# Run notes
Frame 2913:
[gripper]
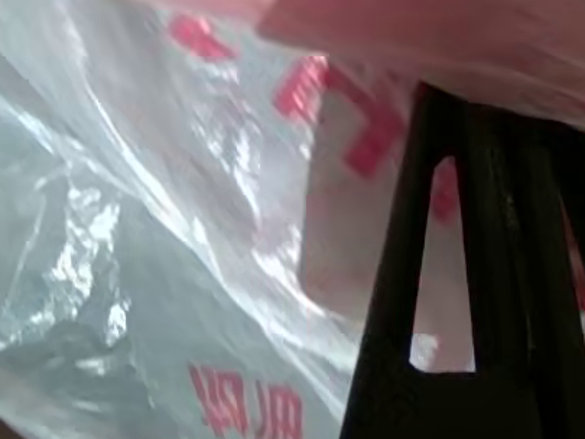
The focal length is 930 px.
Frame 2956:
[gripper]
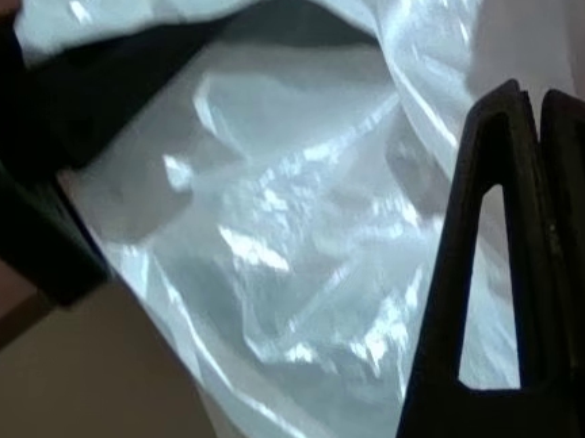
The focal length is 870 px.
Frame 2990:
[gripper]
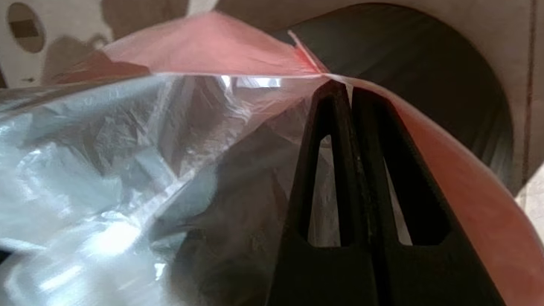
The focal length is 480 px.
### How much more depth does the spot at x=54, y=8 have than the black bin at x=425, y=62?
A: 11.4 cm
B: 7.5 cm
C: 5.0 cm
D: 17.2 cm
D

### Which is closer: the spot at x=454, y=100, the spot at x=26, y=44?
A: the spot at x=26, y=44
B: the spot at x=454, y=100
B

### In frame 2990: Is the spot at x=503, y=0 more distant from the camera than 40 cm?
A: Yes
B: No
B

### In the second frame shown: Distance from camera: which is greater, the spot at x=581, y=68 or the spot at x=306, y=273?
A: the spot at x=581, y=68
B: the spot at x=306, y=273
B

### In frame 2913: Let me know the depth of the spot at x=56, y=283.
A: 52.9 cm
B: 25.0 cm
B

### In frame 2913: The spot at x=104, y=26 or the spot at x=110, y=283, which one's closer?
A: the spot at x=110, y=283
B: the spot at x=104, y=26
B

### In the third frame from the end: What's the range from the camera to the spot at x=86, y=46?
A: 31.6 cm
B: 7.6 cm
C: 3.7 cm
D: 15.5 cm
D

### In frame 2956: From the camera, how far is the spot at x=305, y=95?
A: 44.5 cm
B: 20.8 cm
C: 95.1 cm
B

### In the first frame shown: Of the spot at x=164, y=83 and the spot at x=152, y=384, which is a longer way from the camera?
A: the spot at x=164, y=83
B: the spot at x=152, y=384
B

